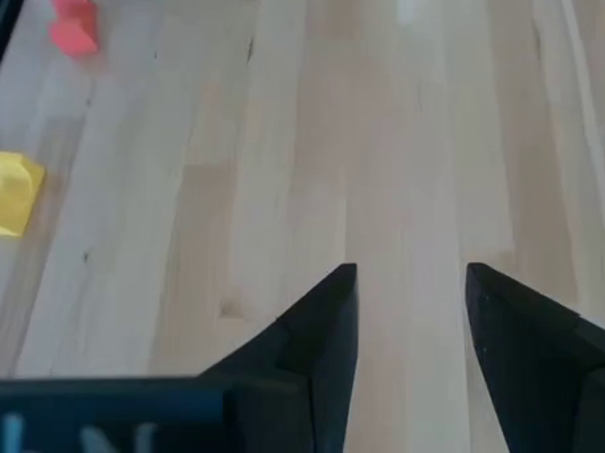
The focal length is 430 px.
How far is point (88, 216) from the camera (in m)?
0.350
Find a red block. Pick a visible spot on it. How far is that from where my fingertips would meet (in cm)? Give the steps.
Where the fingertips would meet: at (410, 288), depth ≈ 10.9 cm
Red block: at (72, 29), depth ≈ 38.4 cm
Forward = object depth − fingertip depth = 38.4 − 10.9 = 27.5 cm
Right of the fingertips ≈ -27.7 cm
Down from the fingertips ≈ -18.5 cm
Total distance = √(forward² + right² + down²) = √(27.5² + (-27.7)² + (-18.5)²) = 43.2 cm
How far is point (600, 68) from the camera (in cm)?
42.8
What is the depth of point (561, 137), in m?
0.398
